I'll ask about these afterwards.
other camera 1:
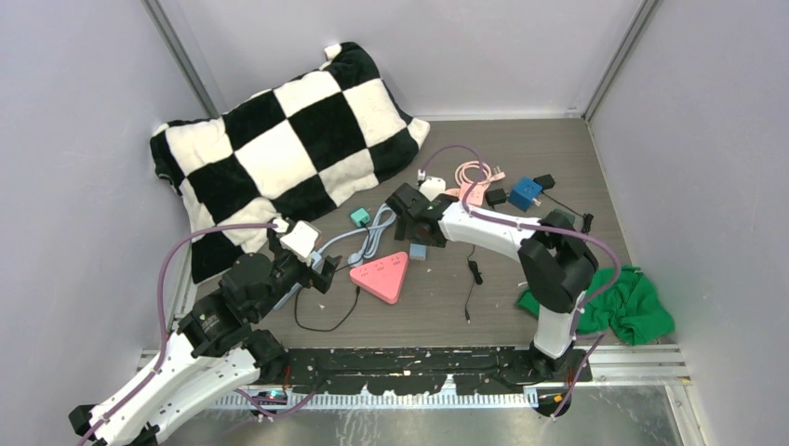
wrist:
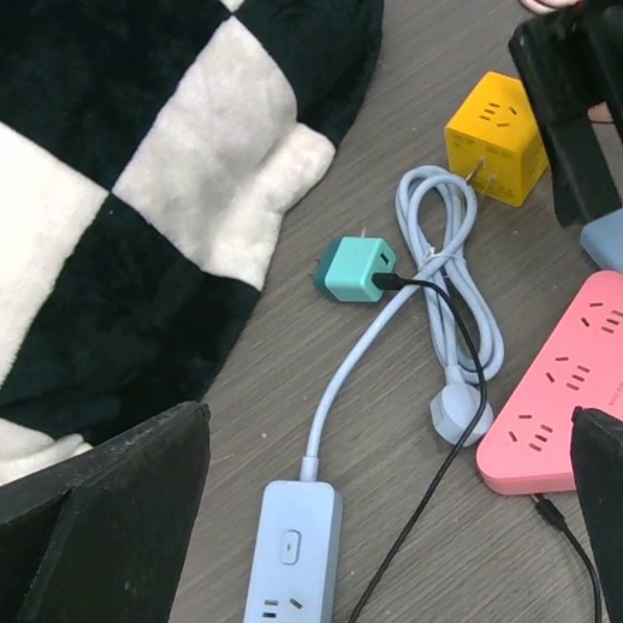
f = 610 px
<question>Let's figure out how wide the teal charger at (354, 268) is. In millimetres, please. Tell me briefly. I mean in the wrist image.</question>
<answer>The teal charger at (354, 268) is approximately 51 mm in width.</answer>
